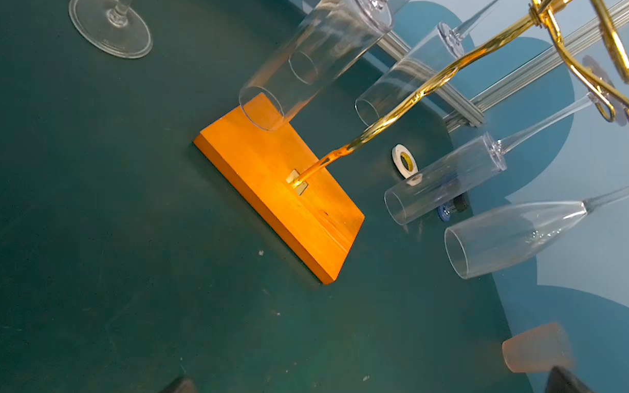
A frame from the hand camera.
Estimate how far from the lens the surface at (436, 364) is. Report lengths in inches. That's 19.7 in.
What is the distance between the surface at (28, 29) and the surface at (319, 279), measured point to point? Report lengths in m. They're about 0.335 m apart.
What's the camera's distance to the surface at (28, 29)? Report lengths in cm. Depth: 31.8 cm.
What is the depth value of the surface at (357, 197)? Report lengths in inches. I'd say 20.6 in.
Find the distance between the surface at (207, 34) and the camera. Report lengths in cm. The depth is 44.6 cm.
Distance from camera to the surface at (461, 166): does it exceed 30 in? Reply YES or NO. NO
